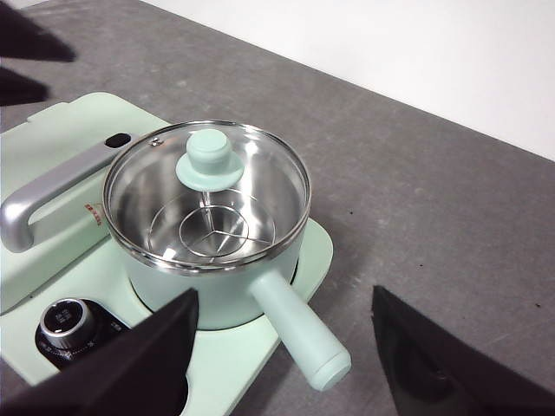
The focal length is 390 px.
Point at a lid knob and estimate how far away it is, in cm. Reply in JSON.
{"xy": [211, 168], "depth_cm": 26.9}
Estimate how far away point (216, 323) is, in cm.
30.5
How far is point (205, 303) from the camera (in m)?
0.28
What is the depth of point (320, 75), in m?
0.72
